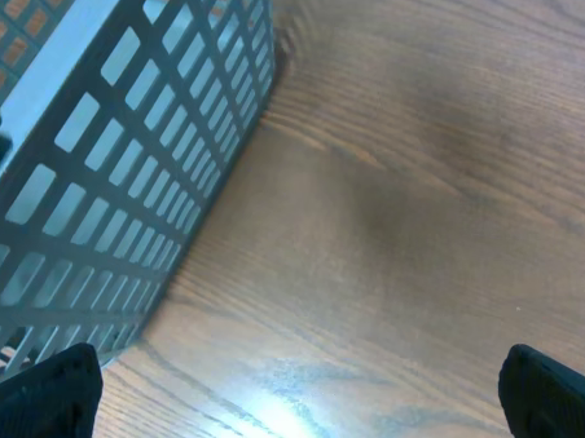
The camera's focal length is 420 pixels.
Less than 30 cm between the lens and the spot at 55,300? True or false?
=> true
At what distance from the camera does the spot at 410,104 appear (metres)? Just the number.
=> 0.421
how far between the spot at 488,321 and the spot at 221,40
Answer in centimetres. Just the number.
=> 30.8
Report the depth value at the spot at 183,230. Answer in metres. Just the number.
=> 0.350
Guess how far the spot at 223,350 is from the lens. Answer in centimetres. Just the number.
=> 37.9
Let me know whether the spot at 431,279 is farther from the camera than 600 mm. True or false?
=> false
